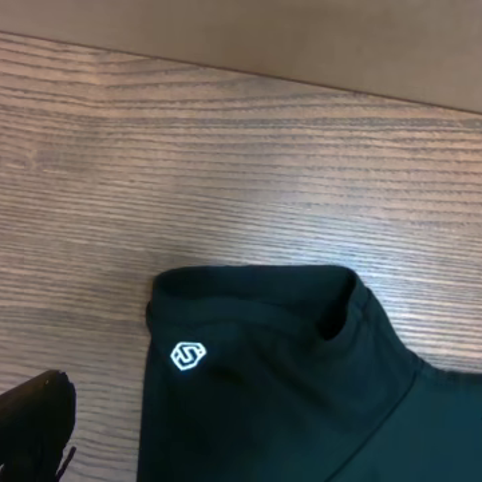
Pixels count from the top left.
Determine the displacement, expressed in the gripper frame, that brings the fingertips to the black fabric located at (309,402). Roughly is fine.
Right: 16 millimetres, down: 121 millimetres and forward: 114 millimetres.
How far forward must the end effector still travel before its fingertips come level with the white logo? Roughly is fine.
123 millimetres.
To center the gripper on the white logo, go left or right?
Left.
